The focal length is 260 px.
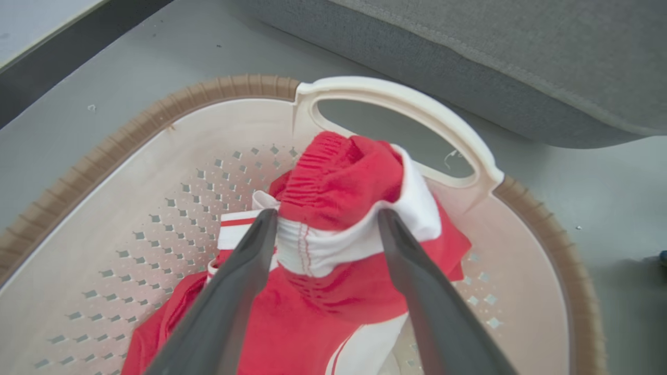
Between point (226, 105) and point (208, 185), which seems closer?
point (226, 105)

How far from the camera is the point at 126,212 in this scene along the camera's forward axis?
0.135 meters

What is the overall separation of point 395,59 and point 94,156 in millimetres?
234

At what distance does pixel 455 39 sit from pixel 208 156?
0.673 ft

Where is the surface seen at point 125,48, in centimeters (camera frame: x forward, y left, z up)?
(34.2, 29.0, 18.9)

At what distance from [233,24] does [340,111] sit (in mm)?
208

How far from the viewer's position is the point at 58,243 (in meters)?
0.111

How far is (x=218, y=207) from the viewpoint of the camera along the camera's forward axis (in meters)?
0.187

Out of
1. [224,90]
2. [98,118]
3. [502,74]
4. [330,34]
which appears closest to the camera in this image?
[224,90]

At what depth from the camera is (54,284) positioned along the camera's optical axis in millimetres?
114

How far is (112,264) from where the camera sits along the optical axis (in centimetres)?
14.1

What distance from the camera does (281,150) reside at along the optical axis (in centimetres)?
15.4

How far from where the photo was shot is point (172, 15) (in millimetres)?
365

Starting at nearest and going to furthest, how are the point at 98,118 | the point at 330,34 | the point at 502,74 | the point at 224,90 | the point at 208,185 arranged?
the point at 224,90
the point at 208,185
the point at 502,74
the point at 330,34
the point at 98,118

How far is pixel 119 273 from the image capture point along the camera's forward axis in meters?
0.147

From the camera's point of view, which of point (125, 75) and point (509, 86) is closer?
point (509, 86)

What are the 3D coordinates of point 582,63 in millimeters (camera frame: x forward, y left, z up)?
(174, -181, 87)

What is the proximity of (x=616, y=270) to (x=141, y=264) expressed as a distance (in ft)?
1.514

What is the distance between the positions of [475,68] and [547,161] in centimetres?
20.3

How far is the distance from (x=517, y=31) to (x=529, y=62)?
2.7 centimetres

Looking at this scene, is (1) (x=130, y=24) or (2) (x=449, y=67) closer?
(2) (x=449, y=67)

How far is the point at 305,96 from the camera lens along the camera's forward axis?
117mm

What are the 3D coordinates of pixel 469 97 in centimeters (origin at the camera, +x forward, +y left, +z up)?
(23.6, -12.8, 8.0)
